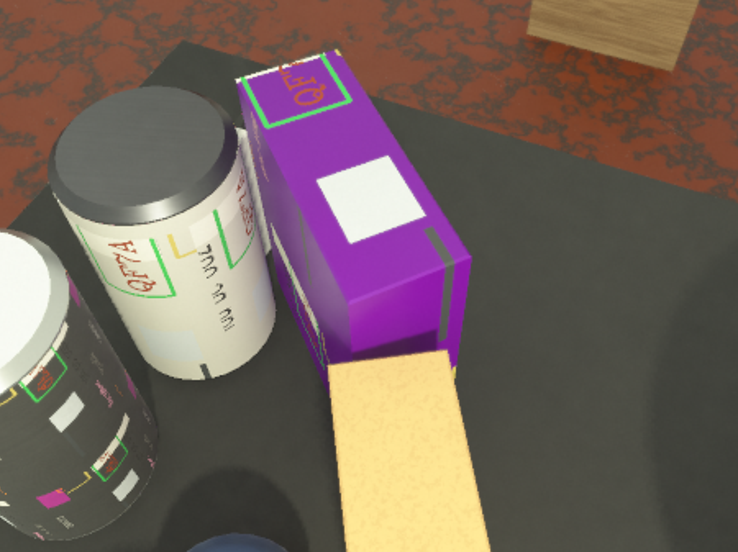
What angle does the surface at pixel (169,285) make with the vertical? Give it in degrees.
Roughly 0°.

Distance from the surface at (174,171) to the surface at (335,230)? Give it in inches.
Roughly 3 inches.

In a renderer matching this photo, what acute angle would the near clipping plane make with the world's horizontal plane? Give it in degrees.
Roughly 34°.

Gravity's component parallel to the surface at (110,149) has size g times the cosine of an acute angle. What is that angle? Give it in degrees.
Roughly 90°.

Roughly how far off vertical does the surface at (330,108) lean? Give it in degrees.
Roughly 90°.

